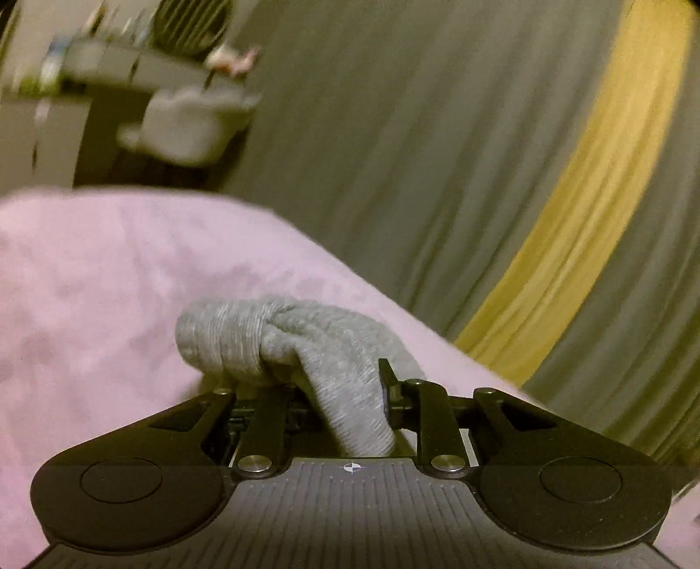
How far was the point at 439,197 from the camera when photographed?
1142 mm

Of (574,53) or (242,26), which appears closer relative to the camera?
(574,53)

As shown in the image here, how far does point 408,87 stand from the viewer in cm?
108.4

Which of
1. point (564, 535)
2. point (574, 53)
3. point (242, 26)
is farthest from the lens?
point (242, 26)

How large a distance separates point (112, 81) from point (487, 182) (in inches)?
58.70

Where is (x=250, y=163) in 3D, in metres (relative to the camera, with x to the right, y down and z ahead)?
(-0.509, -0.612, 1.428)

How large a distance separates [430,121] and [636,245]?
3.024ft

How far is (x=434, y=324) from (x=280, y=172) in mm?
926

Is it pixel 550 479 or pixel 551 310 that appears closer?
pixel 550 479

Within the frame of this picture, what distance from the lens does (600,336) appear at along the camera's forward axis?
1002 mm

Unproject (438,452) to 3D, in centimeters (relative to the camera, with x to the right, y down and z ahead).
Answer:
(1.8, 3.5, 6.5)

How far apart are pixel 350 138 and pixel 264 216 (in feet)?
2.716

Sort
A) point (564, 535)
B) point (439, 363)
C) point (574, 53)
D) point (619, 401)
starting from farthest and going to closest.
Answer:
point (619, 401)
point (574, 53)
point (439, 363)
point (564, 535)

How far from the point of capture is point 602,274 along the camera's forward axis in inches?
38.52

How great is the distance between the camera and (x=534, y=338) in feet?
3.680

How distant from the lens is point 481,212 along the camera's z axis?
3.586 ft

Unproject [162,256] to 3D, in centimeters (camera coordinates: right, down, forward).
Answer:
(-20.7, -3.8, 30.7)

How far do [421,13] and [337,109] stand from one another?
1.872ft

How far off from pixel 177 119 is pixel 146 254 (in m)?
1.021

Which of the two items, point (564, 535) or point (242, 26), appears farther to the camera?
point (242, 26)

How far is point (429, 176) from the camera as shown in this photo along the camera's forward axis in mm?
1138

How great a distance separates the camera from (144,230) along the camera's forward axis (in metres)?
0.329

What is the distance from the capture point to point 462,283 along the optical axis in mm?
1181
